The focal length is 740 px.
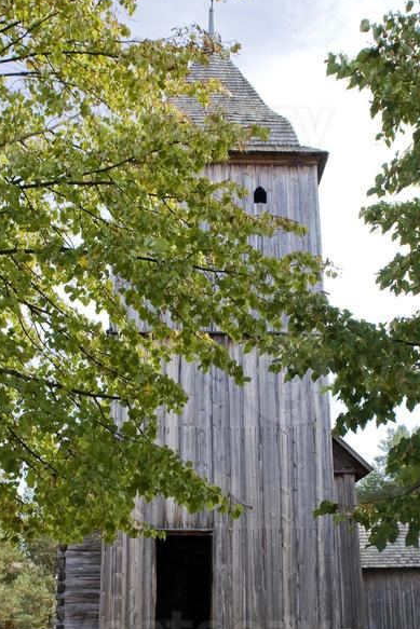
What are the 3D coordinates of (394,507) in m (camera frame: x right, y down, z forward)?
(1.26, 1.32, 4.99)

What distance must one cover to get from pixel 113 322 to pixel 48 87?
2.25 metres

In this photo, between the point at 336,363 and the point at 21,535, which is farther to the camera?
the point at 21,535

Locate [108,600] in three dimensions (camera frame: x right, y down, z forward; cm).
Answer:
(-204, 575, 1443)

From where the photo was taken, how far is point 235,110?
1867 centimetres

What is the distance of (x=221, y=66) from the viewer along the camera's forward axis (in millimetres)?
20531

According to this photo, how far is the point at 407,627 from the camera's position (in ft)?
75.4

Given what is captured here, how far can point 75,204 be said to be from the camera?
6.42 meters

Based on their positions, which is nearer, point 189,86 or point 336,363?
point 336,363

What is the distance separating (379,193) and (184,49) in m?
2.21

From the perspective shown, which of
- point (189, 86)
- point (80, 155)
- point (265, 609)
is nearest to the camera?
point (80, 155)

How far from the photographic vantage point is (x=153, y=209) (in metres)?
6.81

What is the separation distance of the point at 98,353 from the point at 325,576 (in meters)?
9.72

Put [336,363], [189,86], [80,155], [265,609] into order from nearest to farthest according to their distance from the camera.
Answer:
[336,363]
[80,155]
[189,86]
[265,609]

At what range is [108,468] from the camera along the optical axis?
5850 mm

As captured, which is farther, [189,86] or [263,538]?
[263,538]

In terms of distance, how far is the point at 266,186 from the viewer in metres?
17.8

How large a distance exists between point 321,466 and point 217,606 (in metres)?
3.61

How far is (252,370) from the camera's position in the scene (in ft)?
53.3

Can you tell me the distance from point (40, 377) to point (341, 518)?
3067 mm

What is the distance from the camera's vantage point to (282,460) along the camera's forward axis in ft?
50.9

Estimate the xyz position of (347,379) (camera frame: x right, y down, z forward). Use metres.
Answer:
(0.96, 0.45, 5.18)

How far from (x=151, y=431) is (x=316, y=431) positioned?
9.99 metres
